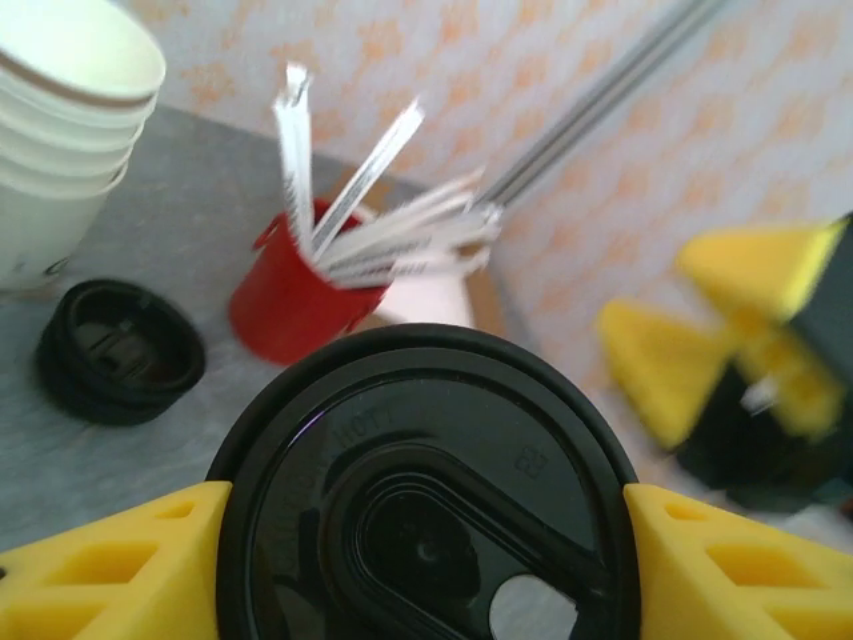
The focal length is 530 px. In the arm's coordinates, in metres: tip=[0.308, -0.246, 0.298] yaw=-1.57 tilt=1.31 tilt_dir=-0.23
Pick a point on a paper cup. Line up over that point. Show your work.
Paper cup: pixel (43, 227)
Where the gripper would land: (426, 515)
Gap right in the image ~ -0.116 m
Gap up in the image ~ 0.208 m
Image right, in the arm's axes = (cos(yaw), sin(yaw)) = (cos(-1.57), sin(-1.57)) = (0.001, -1.000)
Image up, in the arm's axes = (-sin(yaw), cos(yaw)) = (1.000, 0.001)
Move = gap right * image right + gap up * image up = -0.116 * (0.001, -1.000) + 0.208 * (1.000, 0.001) = (0.208, 0.116) m
Target = tip + move = (0.308, -0.246) + (0.208, 0.116) = (0.516, -0.130) m
Distance to move = sqrt(0.208**2 + 0.116**2) = 0.238 m
Lined up before the move (within 0.02 m)? 0.238 >= 0.02, so no
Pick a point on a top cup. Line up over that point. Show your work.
Top cup: pixel (87, 47)
Where the gripper would land: (426, 515)
Gap right in the image ~ -0.133 m
Gap up in the image ~ 0.243 m
Image right, in the arm's axes = (cos(yaw), sin(yaw)) = (cos(-1.57), sin(-1.57)) = (0.001, -1.000)
Image up, in the arm's axes = (-sin(yaw), cos(yaw)) = (1.000, 0.001)
Move = gap right * image right + gap up * image up = -0.133 * (0.001, -1.000) + 0.243 * (1.000, 0.001) = (0.243, 0.133) m
Target = tip + move = (0.308, -0.246) + (0.243, 0.133) = (0.551, -0.113) m
Distance to move = sqrt(0.243**2 + 0.133**2) = 0.277 m
Lined up before the move (within 0.02 m)? 0.277 >= 0.02, so no
